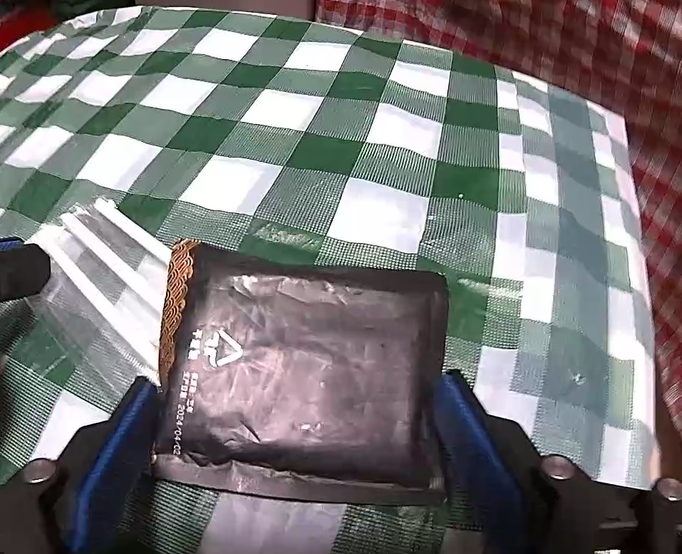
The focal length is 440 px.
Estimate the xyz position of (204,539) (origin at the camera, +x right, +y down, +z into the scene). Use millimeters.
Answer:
(-34, 69, 95)

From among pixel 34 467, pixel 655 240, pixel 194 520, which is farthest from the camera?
pixel 655 240

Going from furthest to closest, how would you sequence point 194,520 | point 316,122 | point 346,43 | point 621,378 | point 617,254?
point 346,43, point 316,122, point 617,254, point 621,378, point 194,520

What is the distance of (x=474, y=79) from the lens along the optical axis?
228 millimetres

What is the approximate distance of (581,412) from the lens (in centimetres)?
11.7

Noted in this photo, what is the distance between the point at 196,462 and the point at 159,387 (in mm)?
24

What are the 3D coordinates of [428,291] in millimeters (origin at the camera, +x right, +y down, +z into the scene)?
(26, 4, 126)

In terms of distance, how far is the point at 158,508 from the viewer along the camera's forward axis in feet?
0.324

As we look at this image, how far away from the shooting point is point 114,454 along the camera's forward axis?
0.075 metres

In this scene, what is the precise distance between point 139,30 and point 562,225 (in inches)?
11.72

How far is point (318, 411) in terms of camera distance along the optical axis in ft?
0.354

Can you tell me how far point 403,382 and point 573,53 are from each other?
0.469 metres

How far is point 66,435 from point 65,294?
53mm

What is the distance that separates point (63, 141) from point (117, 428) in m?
0.174

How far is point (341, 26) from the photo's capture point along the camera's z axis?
0.536m

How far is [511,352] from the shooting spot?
0.424 ft

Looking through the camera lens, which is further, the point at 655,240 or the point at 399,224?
the point at 655,240

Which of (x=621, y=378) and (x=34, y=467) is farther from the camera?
(x=621, y=378)

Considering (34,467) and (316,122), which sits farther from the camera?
(316,122)

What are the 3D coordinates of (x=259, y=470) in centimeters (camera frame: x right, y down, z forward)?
(-2.0, 5.0, 10.3)

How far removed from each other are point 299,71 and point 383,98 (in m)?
0.051

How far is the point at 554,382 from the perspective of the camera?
123 millimetres

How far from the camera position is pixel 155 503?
100 millimetres
